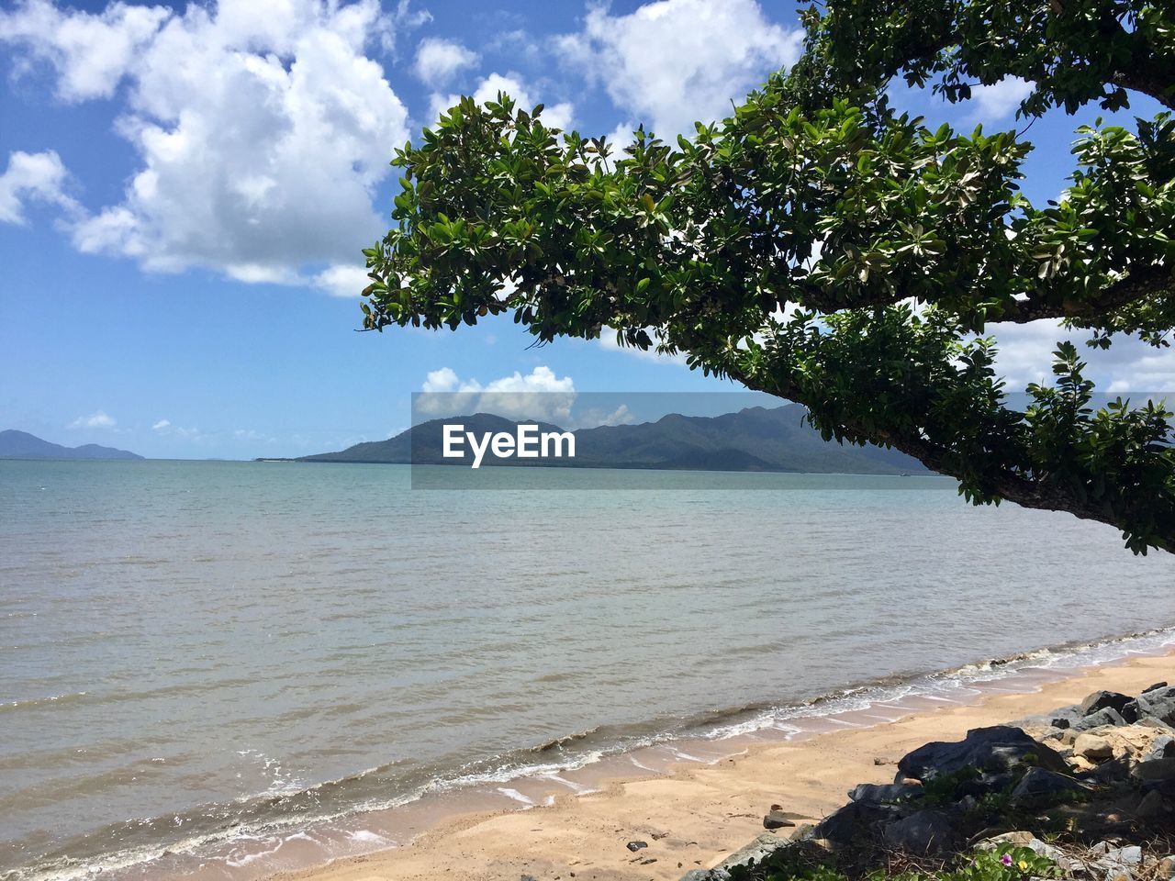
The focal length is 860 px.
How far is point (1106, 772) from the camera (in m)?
7.043
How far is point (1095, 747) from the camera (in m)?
8.242
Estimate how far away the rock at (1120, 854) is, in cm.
505.5
